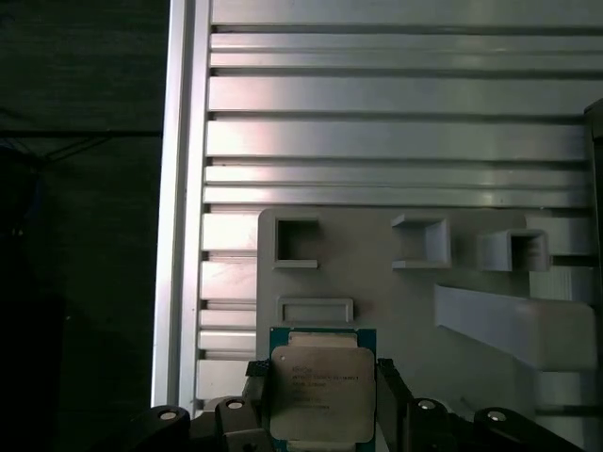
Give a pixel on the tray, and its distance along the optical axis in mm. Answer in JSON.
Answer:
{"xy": [378, 272], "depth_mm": 299}

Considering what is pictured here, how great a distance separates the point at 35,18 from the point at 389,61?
1478 mm

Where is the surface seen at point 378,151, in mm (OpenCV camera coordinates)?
(66, -66, 315)

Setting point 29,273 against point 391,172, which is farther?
point 29,273

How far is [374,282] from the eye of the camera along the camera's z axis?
11.74 inches

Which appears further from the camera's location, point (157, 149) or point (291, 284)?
point (157, 149)

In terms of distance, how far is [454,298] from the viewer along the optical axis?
0.264m

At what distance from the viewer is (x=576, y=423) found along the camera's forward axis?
0.957 feet

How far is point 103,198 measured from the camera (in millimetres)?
1184

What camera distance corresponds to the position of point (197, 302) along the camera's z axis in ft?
1.007

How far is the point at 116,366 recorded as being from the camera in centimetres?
112.9

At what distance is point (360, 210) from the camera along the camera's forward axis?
30.4 centimetres

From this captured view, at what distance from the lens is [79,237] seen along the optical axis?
117.2 cm

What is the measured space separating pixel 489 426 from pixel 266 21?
33.8cm

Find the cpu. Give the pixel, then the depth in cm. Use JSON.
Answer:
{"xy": [322, 391], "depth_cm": 15.1}

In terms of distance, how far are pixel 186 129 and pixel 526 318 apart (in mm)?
286

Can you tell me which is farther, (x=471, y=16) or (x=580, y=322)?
(x=471, y=16)

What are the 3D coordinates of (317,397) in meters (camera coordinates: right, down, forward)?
(0.007, 0.068, 0.151)

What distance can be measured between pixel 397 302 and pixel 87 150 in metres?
1.224
